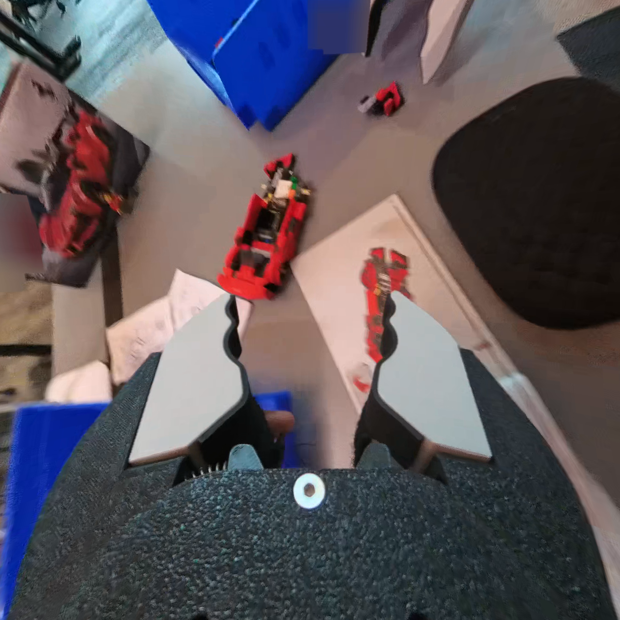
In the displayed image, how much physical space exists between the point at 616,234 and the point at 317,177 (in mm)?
245

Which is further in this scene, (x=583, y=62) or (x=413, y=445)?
(x=583, y=62)

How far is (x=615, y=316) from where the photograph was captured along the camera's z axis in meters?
0.167

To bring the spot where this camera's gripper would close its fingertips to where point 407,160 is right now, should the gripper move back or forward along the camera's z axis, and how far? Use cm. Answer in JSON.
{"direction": "forward", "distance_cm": 10.7}

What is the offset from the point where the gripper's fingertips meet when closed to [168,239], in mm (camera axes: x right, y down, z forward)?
(-203, -93, 230)

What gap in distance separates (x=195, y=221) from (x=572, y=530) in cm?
40.6

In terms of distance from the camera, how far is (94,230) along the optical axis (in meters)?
0.414

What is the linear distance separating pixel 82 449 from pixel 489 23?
0.407 meters

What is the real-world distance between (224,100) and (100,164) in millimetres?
222

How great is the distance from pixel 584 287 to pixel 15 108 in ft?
1.910

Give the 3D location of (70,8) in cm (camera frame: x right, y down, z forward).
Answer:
(-212.6, -267.9, 230.9)

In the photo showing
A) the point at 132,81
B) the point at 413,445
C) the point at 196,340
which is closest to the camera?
the point at 413,445

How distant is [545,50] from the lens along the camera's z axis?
21.7 cm

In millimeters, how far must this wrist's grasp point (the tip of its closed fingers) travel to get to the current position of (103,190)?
439

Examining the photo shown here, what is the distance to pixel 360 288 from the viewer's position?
0.252 meters

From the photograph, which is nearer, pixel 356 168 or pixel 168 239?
pixel 356 168

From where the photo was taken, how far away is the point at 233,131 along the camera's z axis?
1.151 feet

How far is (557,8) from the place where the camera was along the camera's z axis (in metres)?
0.866

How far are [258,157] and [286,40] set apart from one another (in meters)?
0.111

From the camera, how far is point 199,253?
346mm

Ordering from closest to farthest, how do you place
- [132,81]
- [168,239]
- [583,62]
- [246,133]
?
1. [583,62]
2. [246,133]
3. [168,239]
4. [132,81]

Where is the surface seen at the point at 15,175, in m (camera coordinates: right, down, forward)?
(-0.369, -0.168, 0.325)

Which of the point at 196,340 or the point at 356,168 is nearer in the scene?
the point at 196,340

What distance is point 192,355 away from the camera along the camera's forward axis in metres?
0.087

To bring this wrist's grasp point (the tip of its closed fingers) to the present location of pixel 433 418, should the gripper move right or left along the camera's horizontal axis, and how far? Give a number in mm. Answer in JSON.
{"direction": "right", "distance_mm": 32}

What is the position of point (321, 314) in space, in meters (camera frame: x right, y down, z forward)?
(0.012, 0.005, 0.265)

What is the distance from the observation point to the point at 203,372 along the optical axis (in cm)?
8.1
